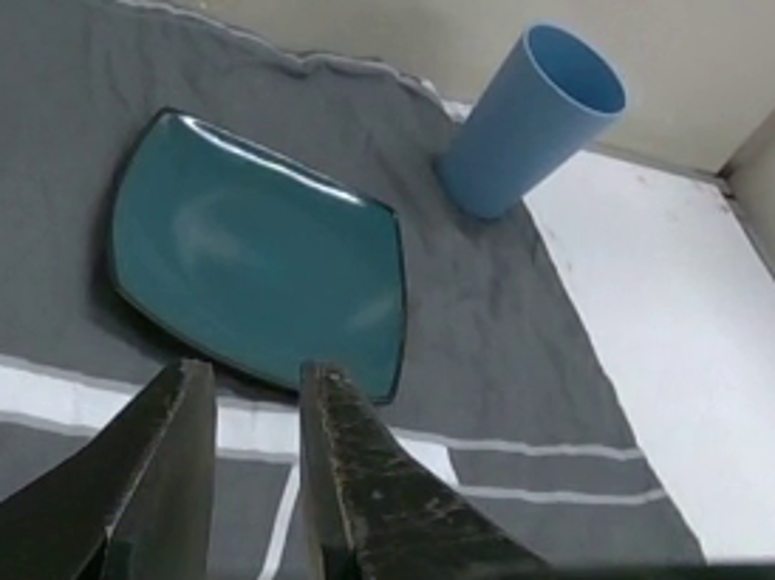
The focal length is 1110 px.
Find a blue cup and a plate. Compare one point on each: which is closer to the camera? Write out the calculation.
Blue cup: pixel (552, 94), depth ≈ 71.1 cm
Plate: pixel (250, 256), depth ≈ 63.2 cm
Depths: 63.2 < 71.1
Closer: plate
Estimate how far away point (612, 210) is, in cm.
90.8
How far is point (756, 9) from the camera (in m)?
0.94
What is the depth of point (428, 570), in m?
0.08
